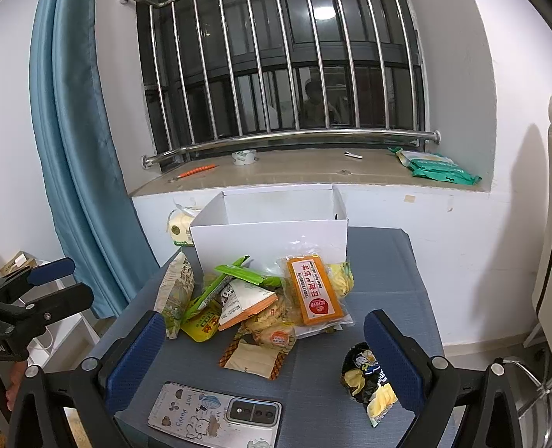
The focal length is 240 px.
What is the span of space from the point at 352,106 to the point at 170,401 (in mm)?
1082

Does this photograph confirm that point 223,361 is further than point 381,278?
No

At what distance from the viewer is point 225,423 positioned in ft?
0.644

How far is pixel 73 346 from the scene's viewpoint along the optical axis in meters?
0.682

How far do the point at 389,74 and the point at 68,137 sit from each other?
1.220 m

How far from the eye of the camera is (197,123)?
3.459ft

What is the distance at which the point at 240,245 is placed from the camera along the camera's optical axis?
426mm

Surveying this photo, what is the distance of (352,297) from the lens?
14.99 inches

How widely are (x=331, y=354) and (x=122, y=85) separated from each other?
3.568 feet

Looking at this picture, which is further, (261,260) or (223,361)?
(261,260)

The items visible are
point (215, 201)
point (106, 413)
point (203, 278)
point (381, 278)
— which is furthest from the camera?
point (215, 201)

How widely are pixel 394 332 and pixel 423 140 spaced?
1.169 m

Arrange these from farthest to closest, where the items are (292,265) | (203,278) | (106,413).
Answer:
(203,278) → (292,265) → (106,413)

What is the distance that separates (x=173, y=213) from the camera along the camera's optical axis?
0.604 metres

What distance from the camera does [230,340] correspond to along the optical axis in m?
0.323

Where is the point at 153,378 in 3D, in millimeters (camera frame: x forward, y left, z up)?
(255, 173, -218)

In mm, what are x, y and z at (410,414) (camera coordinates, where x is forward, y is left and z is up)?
(181, -165, -218)

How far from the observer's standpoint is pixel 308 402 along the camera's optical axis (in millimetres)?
224

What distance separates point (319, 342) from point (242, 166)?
68.8 cm

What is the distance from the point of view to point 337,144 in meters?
1.055

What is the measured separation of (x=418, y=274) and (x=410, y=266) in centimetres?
2.7

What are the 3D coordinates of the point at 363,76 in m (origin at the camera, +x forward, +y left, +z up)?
(0.828, -0.376, 0.631)
